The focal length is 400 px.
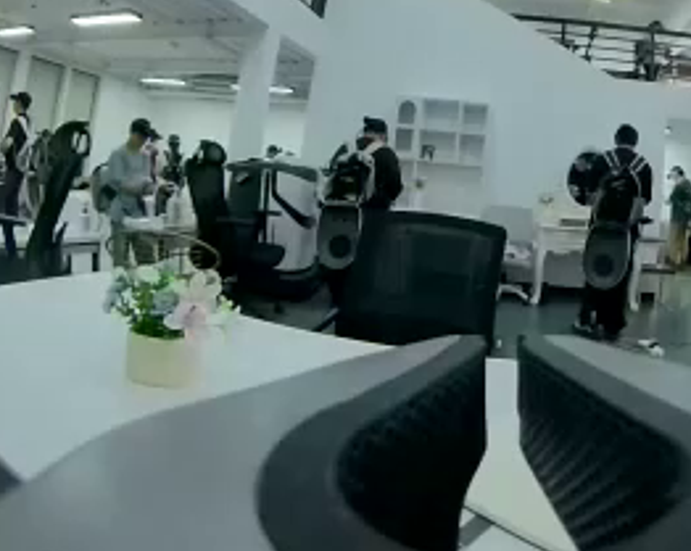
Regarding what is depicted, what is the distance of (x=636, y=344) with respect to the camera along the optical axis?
2.554m

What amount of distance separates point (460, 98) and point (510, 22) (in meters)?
0.997

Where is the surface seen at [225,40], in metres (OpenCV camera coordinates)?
(-1.578, -2.584, 4.293)

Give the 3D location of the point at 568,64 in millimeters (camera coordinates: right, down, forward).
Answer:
(2108, -2003, 3055)

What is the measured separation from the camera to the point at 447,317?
1206 mm

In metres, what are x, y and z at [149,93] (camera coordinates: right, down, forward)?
(-3.495, -2.767, 6.428)

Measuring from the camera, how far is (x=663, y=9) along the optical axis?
14.564 ft

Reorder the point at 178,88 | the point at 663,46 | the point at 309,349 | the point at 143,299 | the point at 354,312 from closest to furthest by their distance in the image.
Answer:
the point at 143,299, the point at 309,349, the point at 354,312, the point at 663,46, the point at 178,88

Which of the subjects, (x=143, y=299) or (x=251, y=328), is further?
(x=251, y=328)

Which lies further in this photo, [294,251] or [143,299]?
[294,251]

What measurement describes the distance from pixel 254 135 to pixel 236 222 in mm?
1248

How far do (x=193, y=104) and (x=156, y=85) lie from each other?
0.917 metres

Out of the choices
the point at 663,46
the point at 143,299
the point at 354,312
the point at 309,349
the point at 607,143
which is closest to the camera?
the point at 143,299

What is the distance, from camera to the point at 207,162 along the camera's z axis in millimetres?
2714

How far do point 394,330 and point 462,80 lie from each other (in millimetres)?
3181

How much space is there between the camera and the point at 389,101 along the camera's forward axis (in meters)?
3.834

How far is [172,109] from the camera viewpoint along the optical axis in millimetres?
6311

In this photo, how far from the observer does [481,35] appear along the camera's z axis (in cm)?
332.1

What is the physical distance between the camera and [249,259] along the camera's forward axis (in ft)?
9.925

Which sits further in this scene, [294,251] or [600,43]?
[600,43]

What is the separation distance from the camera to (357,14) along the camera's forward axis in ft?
12.649

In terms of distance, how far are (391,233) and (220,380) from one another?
0.758 meters

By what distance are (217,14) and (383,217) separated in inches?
156.69
